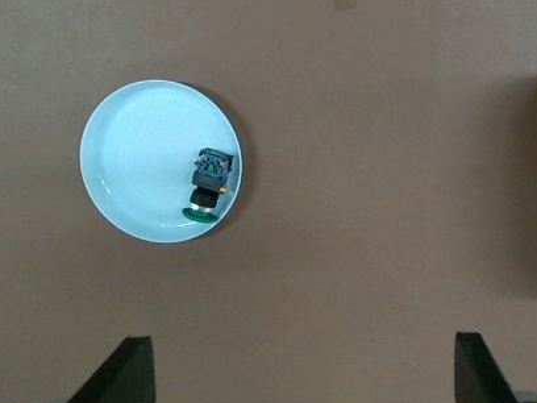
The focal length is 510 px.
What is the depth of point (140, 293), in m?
0.606
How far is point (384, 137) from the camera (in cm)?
56.4
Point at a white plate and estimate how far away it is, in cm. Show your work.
Position in the image: (144, 138)
Edges: (80, 161), (241, 161)
Apparent size = 241 - 80 = 161 px
True size ≈ 18.1 cm
Distance = focal length * true size / apparent size = 510 * 18.1 / 161 = 57.3 cm
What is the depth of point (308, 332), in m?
0.603
